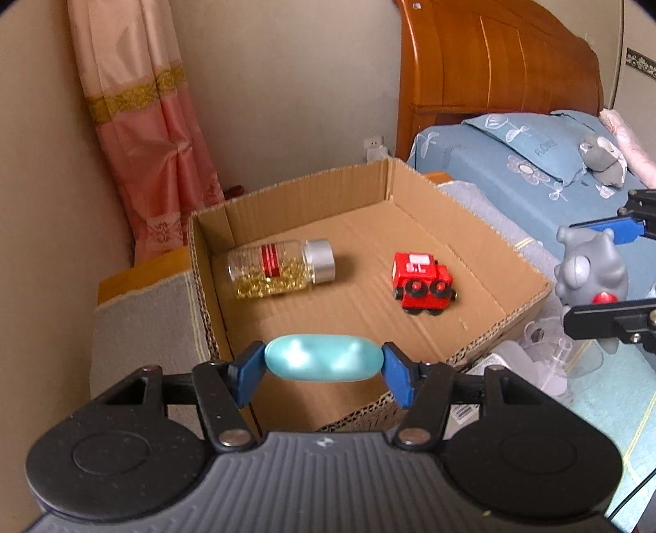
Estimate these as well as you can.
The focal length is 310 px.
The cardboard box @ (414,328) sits 250 millimetres from the camera.
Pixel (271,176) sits 1037 millimetres from the camera.
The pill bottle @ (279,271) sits 259 millimetres from the camera.
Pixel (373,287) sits 284 millimetres from the camera.
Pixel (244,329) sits 255 millimetres from the camera.
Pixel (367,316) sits 261 millimetres from the camera.
